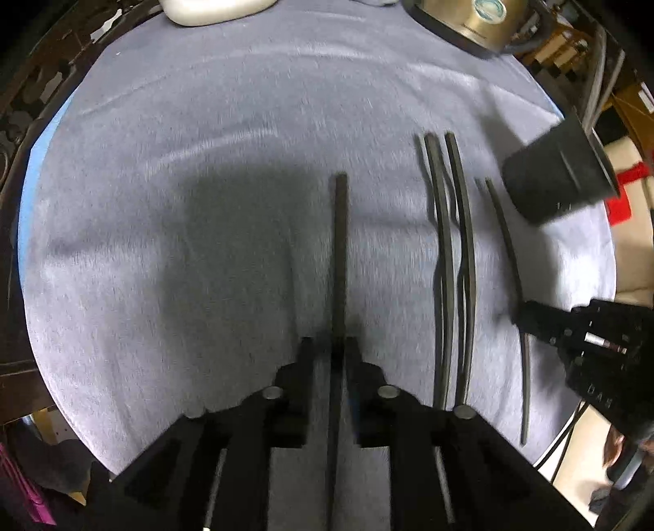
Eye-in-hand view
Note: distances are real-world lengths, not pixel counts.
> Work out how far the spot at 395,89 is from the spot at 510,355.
Straight line: 9.5 inches.
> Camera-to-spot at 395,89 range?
Looks like 6.5 inches.
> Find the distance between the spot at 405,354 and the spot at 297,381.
I get 3.1 inches.
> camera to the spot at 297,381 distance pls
Close to 3.4 inches.
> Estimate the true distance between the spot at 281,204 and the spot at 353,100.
Roughly 4.2 inches.
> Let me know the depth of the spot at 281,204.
5.4 inches.
